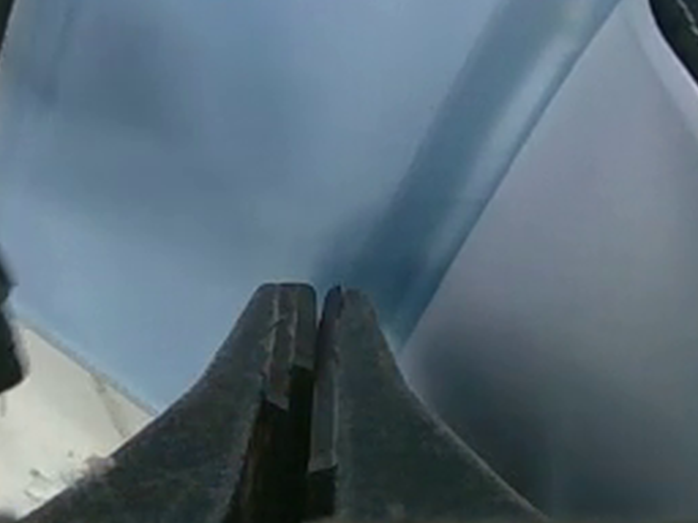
Operator: Give an estimate of the distance between pixel x=642, y=53 and the open card holder at pixel x=293, y=47.
Robot: 43 millimeters
Operator: For this image, determine the depth of the open card holder at pixel x=293, y=47.
Robot: 145 millimeters
Operator: Give the depth of pixel x=642, y=53 relative to the camera.
Robot: 129 millimeters
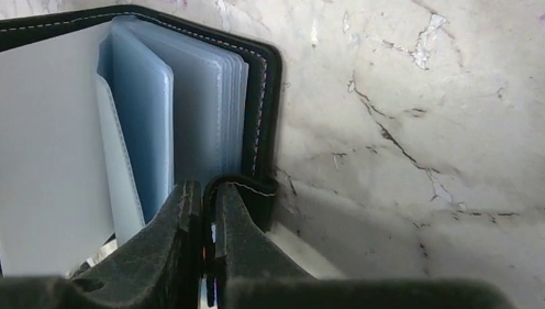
Operator: Give an estimate of the distance between pixel x=130, y=86 and the pale grey card at pixel x=40, y=162.
Robot: 42 millimeters
Operator: For this image, determine the depth of the pale grey card at pixel x=40, y=162.
Robot: 160 millimeters
Operator: Give the depth of pixel x=500, y=265 relative to the camera.
Robot: 109 millimeters
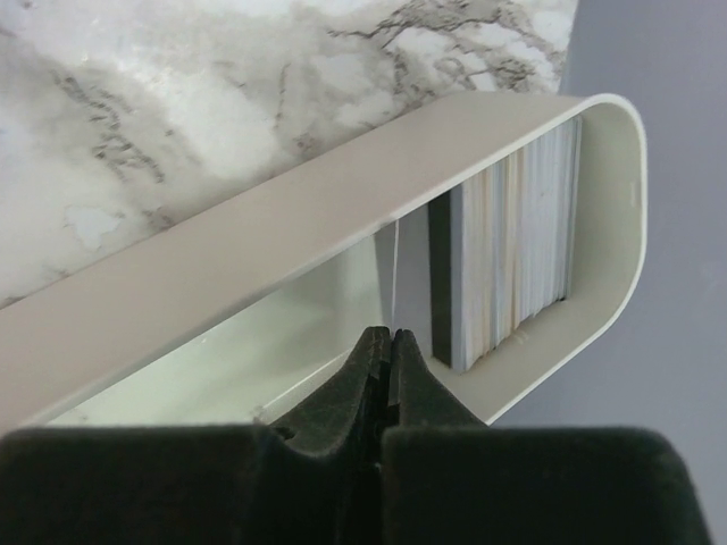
Operator: Give an estimate of the distance between pixel x=690, y=269 and pixel x=721, y=488.
Robot: 110 millimeters
Operator: For this image, determine the depth of the thin credit card at pixel x=394, y=274.
Robot: 217 millimeters
Operator: Give the depth of pixel x=22, y=309 relative to the camera.
Robot: 162 millimeters
